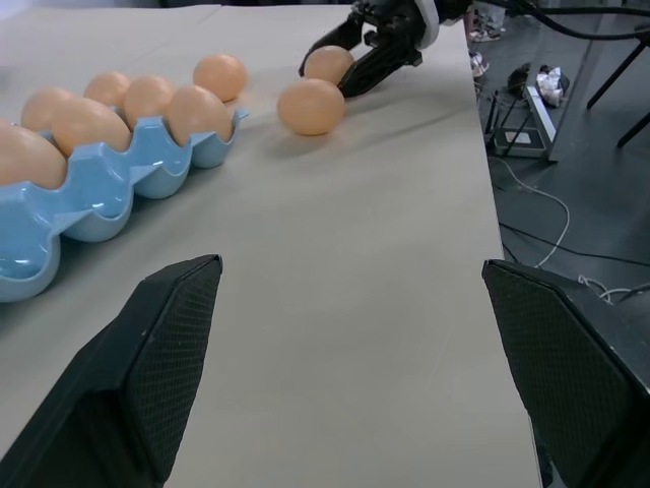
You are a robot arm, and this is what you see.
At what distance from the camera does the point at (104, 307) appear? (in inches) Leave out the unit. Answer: 7.6
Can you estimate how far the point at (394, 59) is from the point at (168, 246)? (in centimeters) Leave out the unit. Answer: 24.8
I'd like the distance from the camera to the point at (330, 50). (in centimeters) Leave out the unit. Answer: 34.2
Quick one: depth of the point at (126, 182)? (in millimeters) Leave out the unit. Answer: 228
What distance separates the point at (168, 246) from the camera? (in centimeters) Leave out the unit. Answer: 22.6
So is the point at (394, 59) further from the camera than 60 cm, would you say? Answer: no
